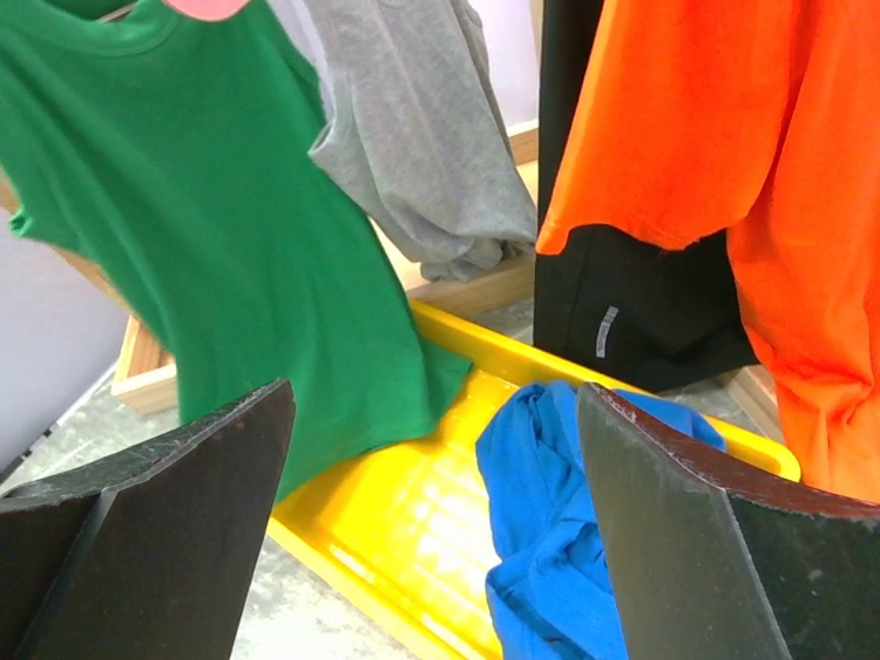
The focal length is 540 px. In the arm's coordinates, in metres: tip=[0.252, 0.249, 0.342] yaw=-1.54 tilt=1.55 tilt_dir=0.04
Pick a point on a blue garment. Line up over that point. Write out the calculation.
Blue garment: pixel (547, 590)
Where the gripper would land: (556, 610)
Offset right in the picture ≈ -0.004 m
Offset up in the picture ≈ 0.013 m
Picture right, in the arm's axes = (cos(yaw), sin(yaw)) = (cos(-1.54), sin(-1.54)) = (0.031, -1.000)
Picture up, in the arm's axes = (-sin(yaw), cos(yaw)) = (1.000, 0.031)
Move = offset right × picture right + offset up × picture up = -0.004 × (0.031, -1.000) + 0.013 × (1.000, 0.031) = (0.013, 0.004) m
New position = tip + move = (0.252, 0.249) + (0.013, 0.004) = (0.265, 0.253) m
Length of the move = √(0.013² + 0.004²) = 0.014 m
Lined up to begin with (within 0.02 m)? 0.014 < 0.02, so yes
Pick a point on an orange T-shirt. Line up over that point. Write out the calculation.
Orange T-shirt: pixel (729, 116)
Where the gripper would land: (556, 610)
Offset right in the picture ≈ 0.142 m
Offset up in the picture ≈ 0.193 m
Picture right, in the arm's axes = (cos(yaw), sin(yaw)) = (cos(-1.54), sin(-1.54)) = (0.031, -1.000)
Picture up, in the arm's axes = (-sin(yaw), cos(yaw)) = (1.000, 0.031)
Move = offset right × picture right + offset up × picture up = 0.142 × (0.031, -1.000) + 0.193 × (1.000, 0.031) = (0.197, -0.136) m
New position = tip + move = (0.252, 0.249) + (0.197, -0.136) = (0.449, 0.113) m
Length of the move = √(0.197² + (-0.136)²) = 0.239 m
Lined up to begin with (within 0.02 m)? 0.239 ≥ 0.02, so no
